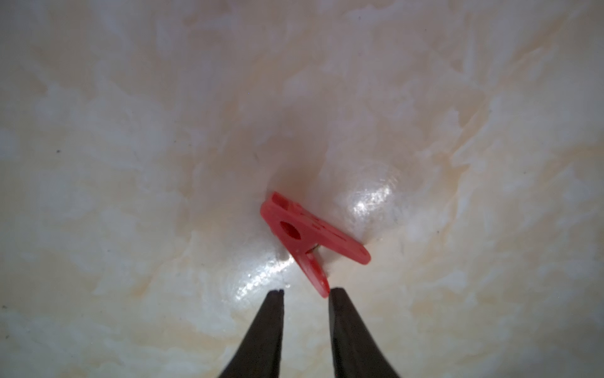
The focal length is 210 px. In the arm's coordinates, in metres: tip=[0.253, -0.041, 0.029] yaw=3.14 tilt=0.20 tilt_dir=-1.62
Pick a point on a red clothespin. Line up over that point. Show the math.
Red clothespin: pixel (303, 232)
Where the gripper would land: (313, 288)
Error right in the picture ≈ -0.005 m
Error up in the picture ≈ 0.031 m
Picture right, in the arm's axes = (cos(yaw), sin(yaw)) = (cos(3.14), sin(3.14)) = (-1.000, 0.002)
Picture up, in the arm's axes = (-sin(yaw), cos(yaw)) = (-0.002, -1.000)
Move = error right × picture right + error up × picture up = -0.005 × (-1.000, 0.002) + 0.031 × (-0.002, -1.000) = (0.005, -0.031) m
Target = tip + move = (0.253, -0.041) + (0.005, -0.031) = (0.258, -0.072) m
Distance to move = √(0.005² + (-0.031)²) = 0.031 m
Lined up to begin with (within 0.02 m)? 0.031 ≥ 0.02, so no
